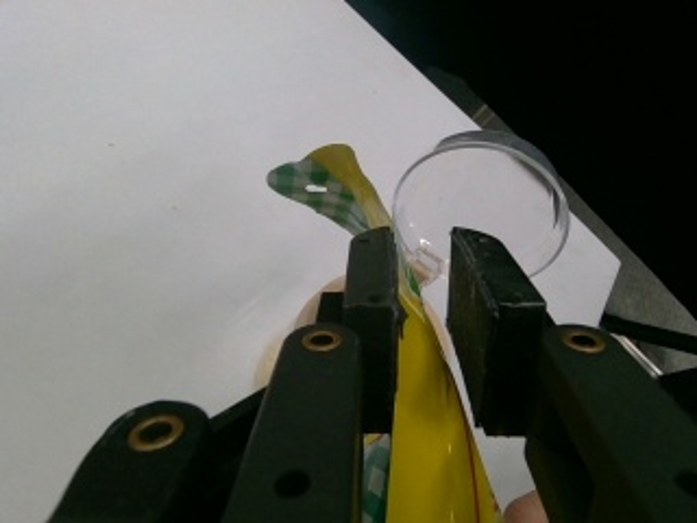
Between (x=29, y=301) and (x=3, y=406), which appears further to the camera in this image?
(x=29, y=301)

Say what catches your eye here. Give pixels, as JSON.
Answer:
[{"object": "yellow snack bag", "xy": [425, 436]}]

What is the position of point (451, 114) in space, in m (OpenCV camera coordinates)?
(0.103, -0.145, 0.459)

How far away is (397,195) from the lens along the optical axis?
0.214 metres

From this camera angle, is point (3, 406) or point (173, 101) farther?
point (173, 101)

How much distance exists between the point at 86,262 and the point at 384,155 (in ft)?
0.783

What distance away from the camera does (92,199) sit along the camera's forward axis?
29.5cm

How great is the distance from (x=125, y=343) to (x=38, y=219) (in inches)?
3.50

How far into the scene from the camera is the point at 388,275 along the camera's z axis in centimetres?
8.8

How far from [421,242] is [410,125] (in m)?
0.232

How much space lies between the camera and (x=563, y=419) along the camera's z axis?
0.063 meters

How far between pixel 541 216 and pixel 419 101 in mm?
284

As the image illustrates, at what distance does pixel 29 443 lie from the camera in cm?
23.6

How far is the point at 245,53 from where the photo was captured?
390mm

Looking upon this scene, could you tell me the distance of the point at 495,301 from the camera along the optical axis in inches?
3.04

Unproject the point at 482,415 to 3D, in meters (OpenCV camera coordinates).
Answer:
(0.024, 0.027, 0.082)

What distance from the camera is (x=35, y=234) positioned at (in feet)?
0.902

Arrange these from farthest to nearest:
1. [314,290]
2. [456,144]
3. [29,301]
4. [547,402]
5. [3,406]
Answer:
[314,290]
[29,301]
[3,406]
[456,144]
[547,402]
